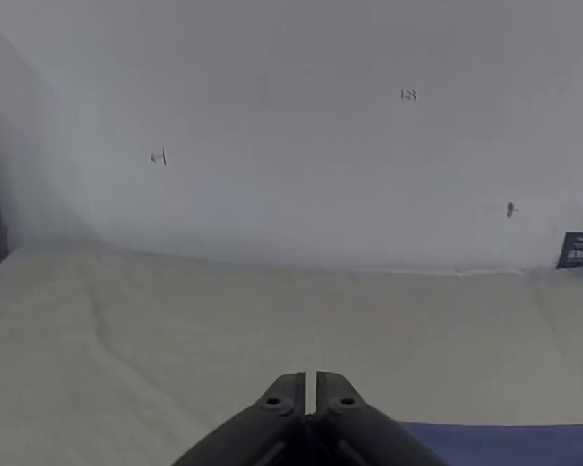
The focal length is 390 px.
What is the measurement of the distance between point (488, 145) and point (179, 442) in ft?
3.200

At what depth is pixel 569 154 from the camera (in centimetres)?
93.9

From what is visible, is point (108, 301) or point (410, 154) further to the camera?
point (410, 154)

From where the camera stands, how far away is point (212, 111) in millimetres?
969

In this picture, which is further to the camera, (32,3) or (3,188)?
(3,188)

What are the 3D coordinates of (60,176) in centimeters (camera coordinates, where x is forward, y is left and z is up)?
(107.1, 70.8, 16.1)

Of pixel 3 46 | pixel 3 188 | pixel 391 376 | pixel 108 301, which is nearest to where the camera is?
pixel 391 376

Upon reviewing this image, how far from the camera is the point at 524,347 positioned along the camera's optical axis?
717 mm

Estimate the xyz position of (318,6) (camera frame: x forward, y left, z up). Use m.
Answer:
(0.850, -0.064, 0.546)

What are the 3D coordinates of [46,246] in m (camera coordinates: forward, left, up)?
(1.015, 0.710, -0.050)

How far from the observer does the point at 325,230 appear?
1070mm

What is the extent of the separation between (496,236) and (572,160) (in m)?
0.324

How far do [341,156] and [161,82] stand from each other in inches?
20.05

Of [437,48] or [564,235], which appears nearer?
[437,48]

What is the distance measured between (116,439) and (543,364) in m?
0.773

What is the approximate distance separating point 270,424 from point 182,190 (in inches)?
40.33

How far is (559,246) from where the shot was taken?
1.045m

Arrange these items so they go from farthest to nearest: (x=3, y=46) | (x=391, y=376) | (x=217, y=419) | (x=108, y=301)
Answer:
(x=3, y=46)
(x=108, y=301)
(x=391, y=376)
(x=217, y=419)

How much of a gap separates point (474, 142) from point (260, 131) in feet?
1.847

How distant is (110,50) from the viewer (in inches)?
36.19

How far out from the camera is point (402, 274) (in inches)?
39.94

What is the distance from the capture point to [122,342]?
27.43 inches

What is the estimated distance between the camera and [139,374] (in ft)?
2.050
